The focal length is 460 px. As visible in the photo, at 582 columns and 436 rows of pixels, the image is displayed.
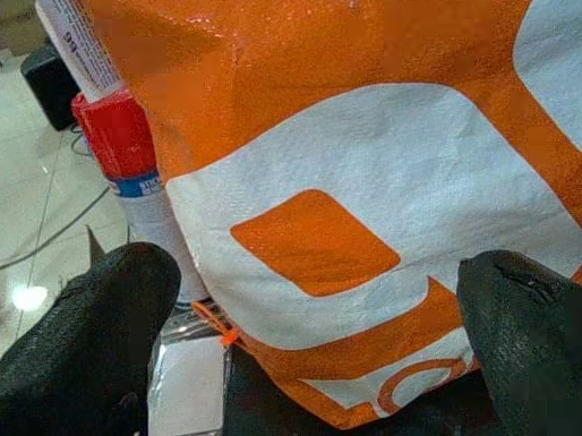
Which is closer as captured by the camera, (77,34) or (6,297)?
(77,34)

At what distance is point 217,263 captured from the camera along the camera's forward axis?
0.756 feet

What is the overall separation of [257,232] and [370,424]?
17.5 centimetres

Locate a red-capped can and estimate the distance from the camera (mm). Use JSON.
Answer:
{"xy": [128, 157], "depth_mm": 284}

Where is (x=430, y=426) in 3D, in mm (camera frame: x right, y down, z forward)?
(91, 136, 296)

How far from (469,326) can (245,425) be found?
0.259m

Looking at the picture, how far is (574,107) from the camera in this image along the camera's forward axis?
0.189 metres

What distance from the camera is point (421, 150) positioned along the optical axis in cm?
18.8

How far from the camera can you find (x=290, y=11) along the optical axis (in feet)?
0.523

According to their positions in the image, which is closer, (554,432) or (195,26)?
(554,432)

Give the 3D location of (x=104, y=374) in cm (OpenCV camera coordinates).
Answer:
(-2.7, 2.3, 6.6)

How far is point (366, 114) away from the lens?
0.583 ft

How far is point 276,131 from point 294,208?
35mm

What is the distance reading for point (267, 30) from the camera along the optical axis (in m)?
0.163

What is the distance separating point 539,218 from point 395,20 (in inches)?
4.70

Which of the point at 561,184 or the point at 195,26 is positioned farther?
the point at 561,184

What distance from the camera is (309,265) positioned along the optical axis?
21.5cm

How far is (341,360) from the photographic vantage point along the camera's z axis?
0.256 m
